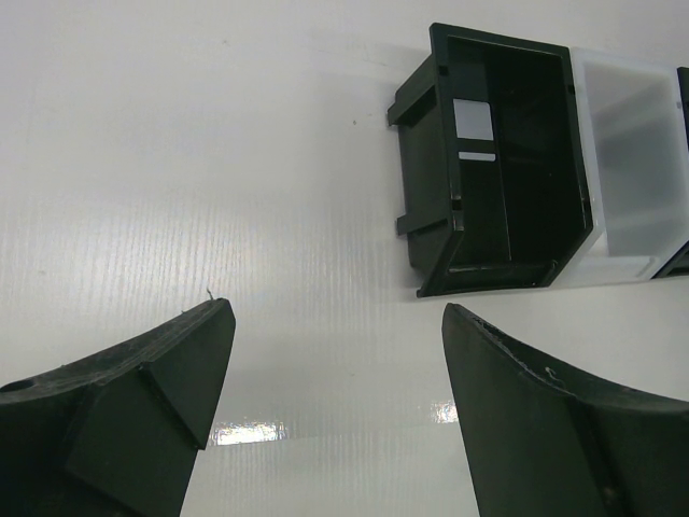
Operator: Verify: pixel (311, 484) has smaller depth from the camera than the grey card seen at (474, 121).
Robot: yep
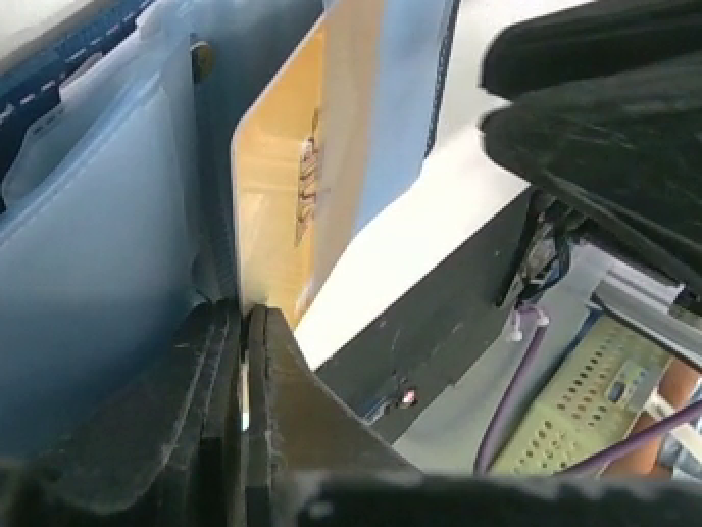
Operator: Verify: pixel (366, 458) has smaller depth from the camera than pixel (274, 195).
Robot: yep
